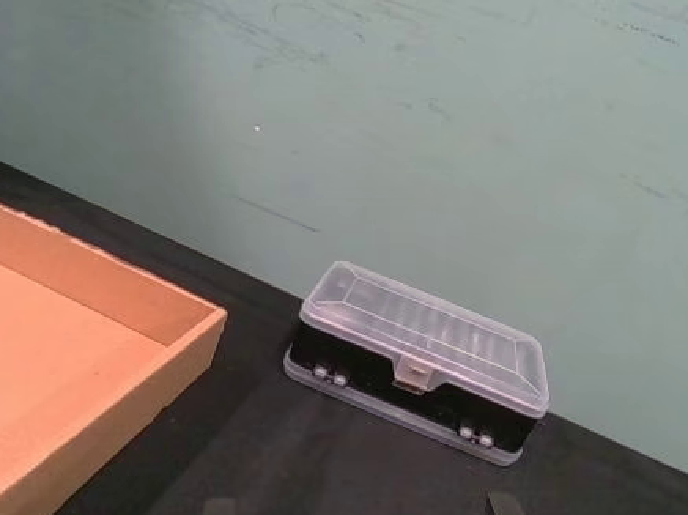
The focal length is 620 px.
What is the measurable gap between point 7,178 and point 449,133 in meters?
0.431

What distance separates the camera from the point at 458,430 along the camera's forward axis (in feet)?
1.213

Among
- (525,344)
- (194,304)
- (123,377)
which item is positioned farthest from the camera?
(525,344)

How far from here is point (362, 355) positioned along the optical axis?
0.363 metres

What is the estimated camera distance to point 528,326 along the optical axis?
712 mm

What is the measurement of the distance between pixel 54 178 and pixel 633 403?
2.601ft

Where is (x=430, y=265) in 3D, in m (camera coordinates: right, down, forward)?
(0.100, 0.010, 0.725)

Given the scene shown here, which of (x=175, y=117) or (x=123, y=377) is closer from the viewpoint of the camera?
(x=123, y=377)

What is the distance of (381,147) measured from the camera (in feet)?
2.301

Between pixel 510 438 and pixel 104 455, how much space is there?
22.9 centimetres

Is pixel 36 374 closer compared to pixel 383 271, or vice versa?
pixel 36 374

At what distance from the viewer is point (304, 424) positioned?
346mm

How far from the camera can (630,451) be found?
445mm

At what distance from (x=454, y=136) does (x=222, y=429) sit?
1.489ft

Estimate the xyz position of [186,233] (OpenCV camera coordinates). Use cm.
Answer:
(-20.7, -3.1, 81.0)

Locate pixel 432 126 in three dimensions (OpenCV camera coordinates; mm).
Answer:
(94, -139, 679)

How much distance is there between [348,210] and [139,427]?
475 millimetres

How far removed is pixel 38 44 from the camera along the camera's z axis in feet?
2.601

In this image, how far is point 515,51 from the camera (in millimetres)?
633

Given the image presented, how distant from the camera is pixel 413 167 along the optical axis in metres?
0.698

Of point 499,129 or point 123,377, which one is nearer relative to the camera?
point 123,377

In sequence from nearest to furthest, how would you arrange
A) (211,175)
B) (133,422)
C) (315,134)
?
(133,422), (315,134), (211,175)

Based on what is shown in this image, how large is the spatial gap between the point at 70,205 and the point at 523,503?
15.53 inches
